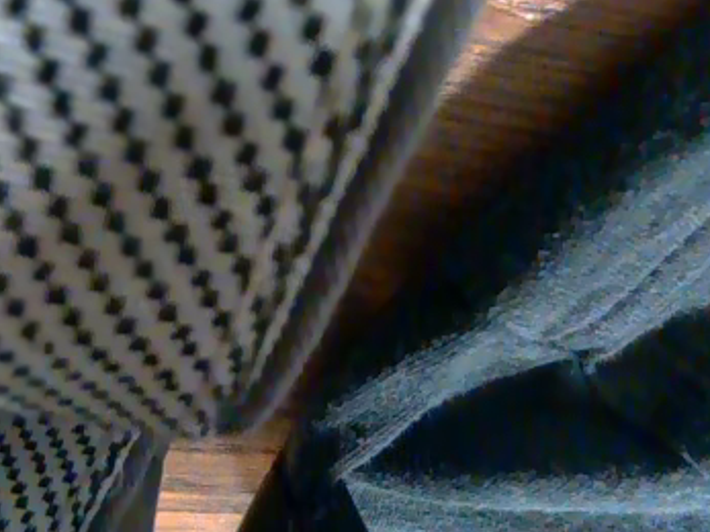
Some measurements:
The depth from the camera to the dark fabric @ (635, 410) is 10.0 cm.
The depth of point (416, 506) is 10.0 cm.
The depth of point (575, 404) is 9.8 cm.
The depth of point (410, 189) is 7.6 cm.
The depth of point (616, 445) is 10.0 cm.
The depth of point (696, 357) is 9.8 cm.
